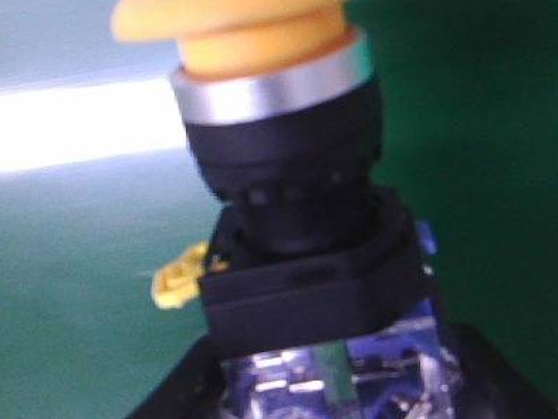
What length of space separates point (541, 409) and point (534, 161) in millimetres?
101

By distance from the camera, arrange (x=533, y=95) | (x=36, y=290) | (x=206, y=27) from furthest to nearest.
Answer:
(x=36, y=290)
(x=533, y=95)
(x=206, y=27)

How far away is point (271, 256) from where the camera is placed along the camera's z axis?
0.100m

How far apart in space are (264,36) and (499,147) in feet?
0.334

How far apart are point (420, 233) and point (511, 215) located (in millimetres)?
75

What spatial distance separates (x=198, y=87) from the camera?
9.1 cm

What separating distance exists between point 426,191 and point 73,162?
92mm

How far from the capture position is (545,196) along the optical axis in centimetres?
17.3

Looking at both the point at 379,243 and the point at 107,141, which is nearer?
the point at 379,243

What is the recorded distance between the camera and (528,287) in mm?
178

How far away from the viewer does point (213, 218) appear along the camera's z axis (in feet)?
0.609

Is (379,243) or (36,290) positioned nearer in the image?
(379,243)

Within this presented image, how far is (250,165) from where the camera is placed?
0.302 ft

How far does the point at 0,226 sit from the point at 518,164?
137 millimetres

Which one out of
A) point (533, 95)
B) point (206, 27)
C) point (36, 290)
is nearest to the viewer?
point (206, 27)

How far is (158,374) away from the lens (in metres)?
0.196

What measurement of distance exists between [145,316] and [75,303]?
0.019m

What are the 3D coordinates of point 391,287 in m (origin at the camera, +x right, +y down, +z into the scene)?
(0.016, 0.011, 0.097)

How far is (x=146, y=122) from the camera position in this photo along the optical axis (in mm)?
183

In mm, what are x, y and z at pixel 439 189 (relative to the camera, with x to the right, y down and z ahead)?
(41, -5, 175)

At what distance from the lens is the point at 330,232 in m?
0.098

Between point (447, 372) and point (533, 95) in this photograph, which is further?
point (533, 95)

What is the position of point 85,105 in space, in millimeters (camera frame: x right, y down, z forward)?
(-49, -27, 184)
